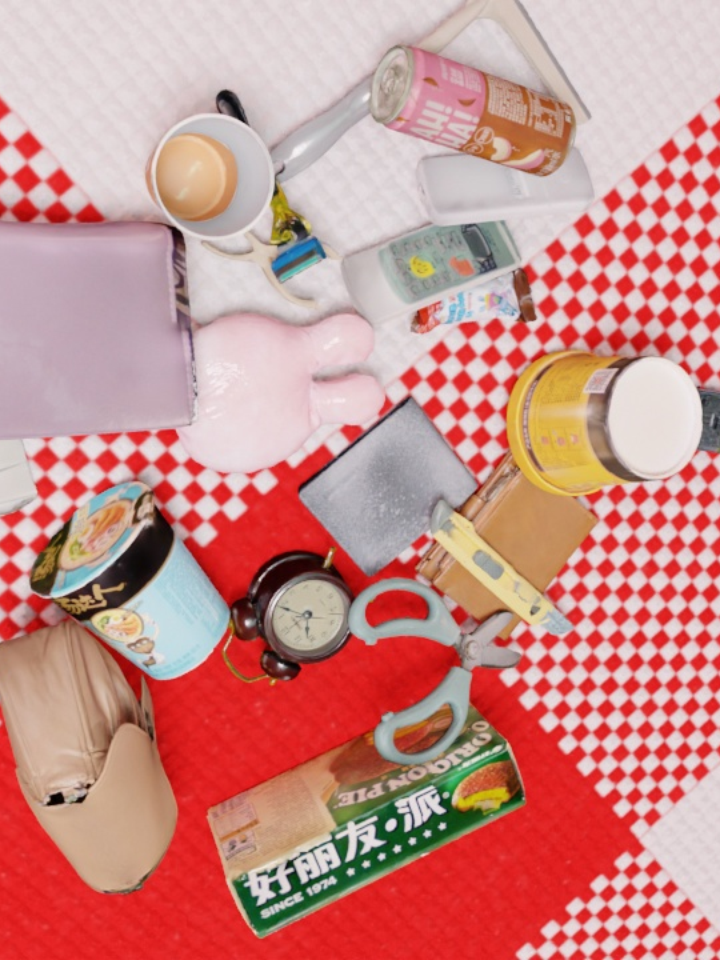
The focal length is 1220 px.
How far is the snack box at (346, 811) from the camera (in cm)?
98.6
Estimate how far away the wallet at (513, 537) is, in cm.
101.6
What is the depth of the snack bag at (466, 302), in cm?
95.6
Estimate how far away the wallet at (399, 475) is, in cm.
97.9
